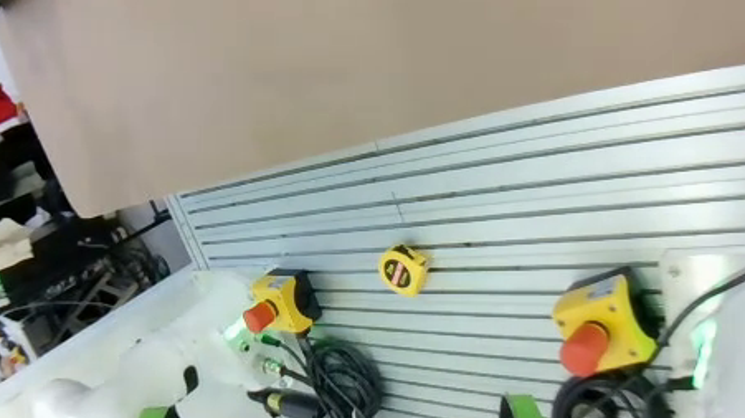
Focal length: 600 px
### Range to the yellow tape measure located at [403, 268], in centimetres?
about 70.3 centimetres

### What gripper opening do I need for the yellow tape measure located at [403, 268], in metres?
about 0.058 metres

